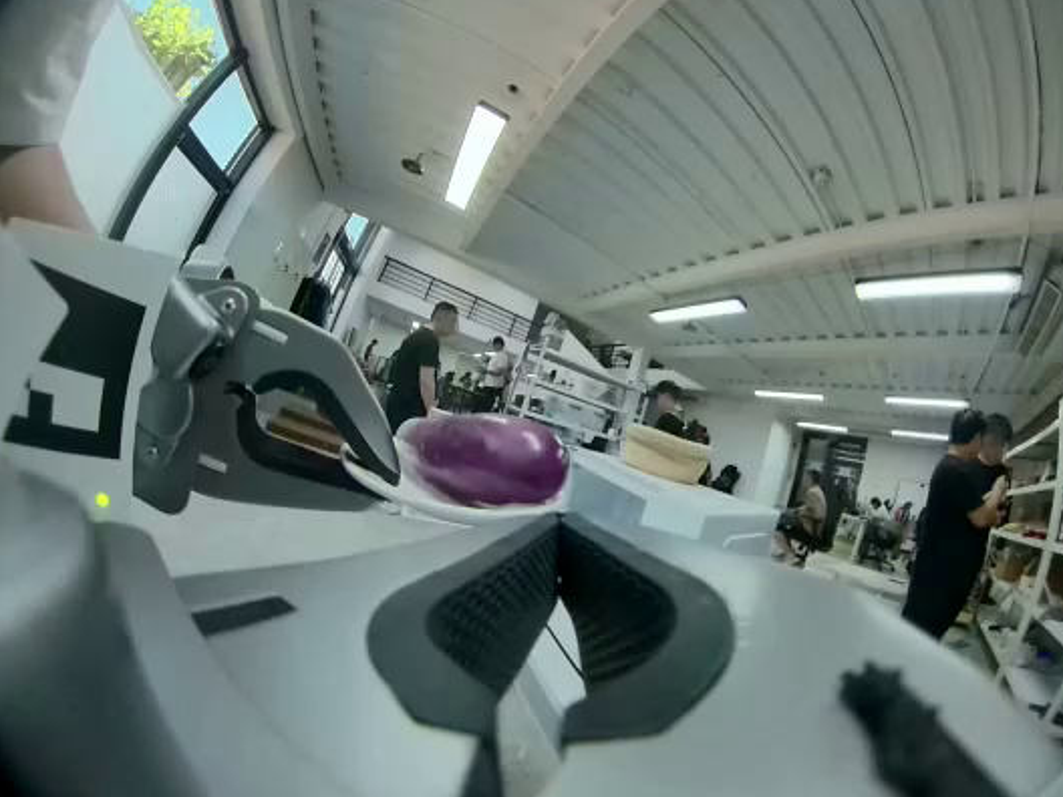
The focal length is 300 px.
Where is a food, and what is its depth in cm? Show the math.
Pixel: (478, 459)
Endpoints: (483, 415), (483, 504)
Apparent size = 504 - 415 = 89 px
Real size ≈ 3.9 cm
Distance from the camera = focal length * real size / apparent size = 300 * 3.9 / 89 = 13.1 cm
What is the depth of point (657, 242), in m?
2.52
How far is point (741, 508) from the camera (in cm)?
44.1
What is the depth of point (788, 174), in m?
1.38
